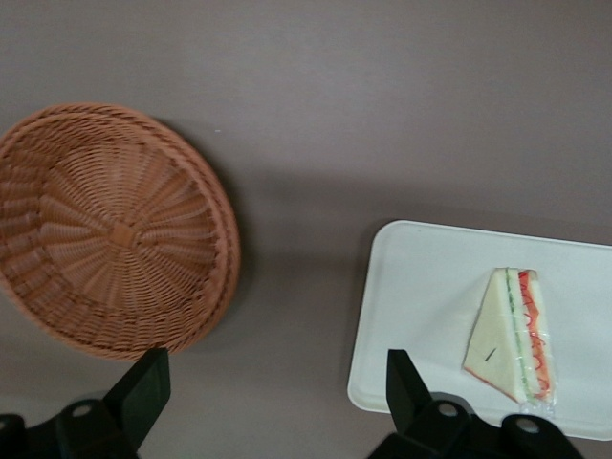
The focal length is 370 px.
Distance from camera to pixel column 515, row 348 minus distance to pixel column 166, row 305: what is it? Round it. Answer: -3 inches.
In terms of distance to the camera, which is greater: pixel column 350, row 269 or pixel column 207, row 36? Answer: Pixel column 350, row 269.
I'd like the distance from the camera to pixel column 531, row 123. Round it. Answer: 16 inches.
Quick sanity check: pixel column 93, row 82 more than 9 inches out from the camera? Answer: Yes.
